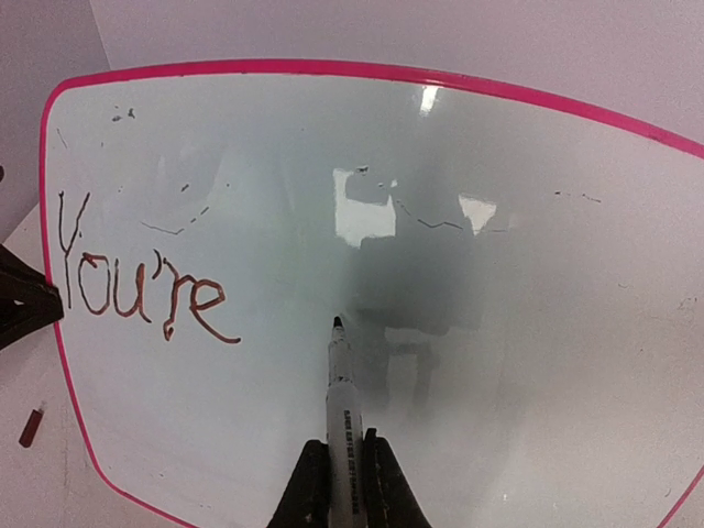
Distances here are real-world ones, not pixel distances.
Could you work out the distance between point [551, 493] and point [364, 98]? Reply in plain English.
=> Estimated: 21.3 cm.
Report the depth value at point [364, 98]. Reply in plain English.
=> Somewhere near 13.1 cm.
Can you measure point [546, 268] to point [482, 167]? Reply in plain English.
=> Roughly 4.6 cm.
